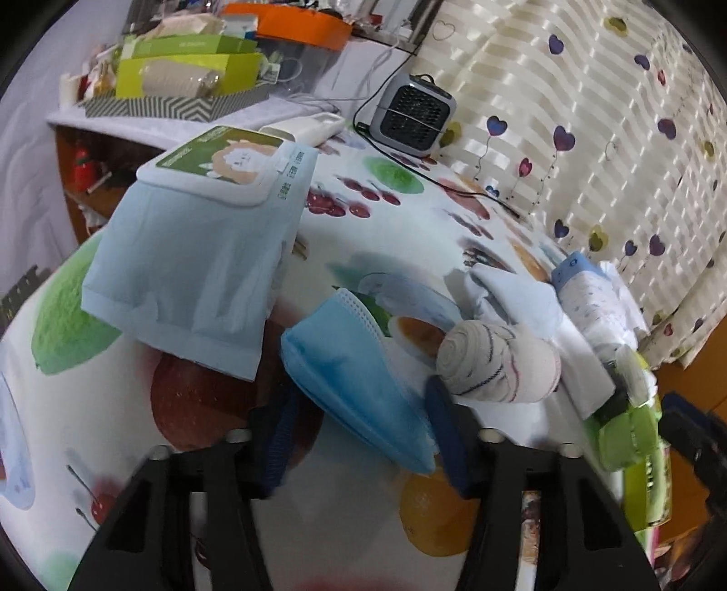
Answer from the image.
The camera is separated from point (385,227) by 238 mm.
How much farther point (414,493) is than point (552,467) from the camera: 53 mm.
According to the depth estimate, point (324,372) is 88 mm from the camera.
